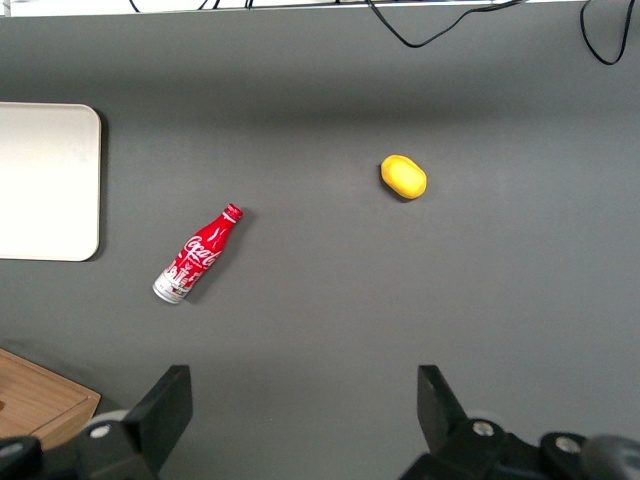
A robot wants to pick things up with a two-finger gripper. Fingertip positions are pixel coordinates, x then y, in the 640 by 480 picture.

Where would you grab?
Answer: [[187, 238], [218, 266]]

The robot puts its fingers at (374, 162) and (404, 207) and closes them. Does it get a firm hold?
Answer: No

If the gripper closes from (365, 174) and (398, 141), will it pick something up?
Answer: No

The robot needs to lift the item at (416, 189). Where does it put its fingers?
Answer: [[389, 194], [415, 161]]

